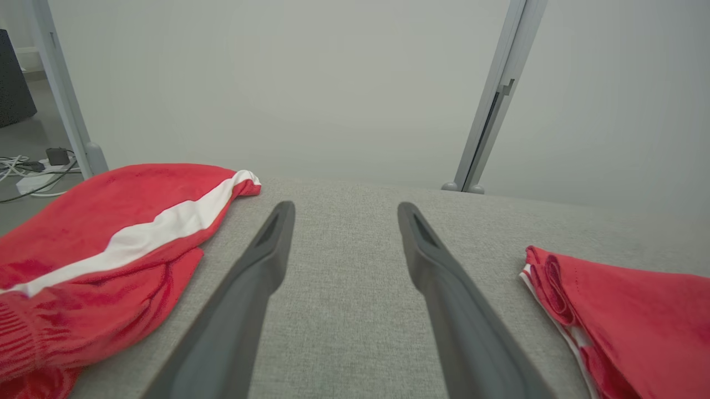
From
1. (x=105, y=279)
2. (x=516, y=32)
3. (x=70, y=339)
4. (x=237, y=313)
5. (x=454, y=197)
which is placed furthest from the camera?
(x=516, y=32)

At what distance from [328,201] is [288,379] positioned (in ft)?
0.679

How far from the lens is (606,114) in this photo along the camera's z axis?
1.954ft

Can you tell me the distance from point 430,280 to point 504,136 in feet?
2.219

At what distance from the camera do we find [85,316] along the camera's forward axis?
5.69 inches

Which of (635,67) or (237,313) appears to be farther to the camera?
(635,67)

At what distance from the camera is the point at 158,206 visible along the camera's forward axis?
0.252 m

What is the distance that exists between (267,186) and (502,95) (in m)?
0.546

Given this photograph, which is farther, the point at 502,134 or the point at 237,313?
the point at 502,134

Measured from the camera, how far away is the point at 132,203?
24.9 centimetres

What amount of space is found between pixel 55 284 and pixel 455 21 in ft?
2.181

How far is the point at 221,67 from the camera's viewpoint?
0.598 m

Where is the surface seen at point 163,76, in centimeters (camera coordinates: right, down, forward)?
(-44.0, -26.5, 61.3)

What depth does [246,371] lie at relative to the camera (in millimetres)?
61

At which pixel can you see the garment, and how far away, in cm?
(637, 299), 18.7 cm

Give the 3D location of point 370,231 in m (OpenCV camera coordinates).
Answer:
(0.017, 0.042, 0.288)

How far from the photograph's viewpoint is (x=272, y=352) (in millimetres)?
173

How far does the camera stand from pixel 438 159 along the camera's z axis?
678 mm
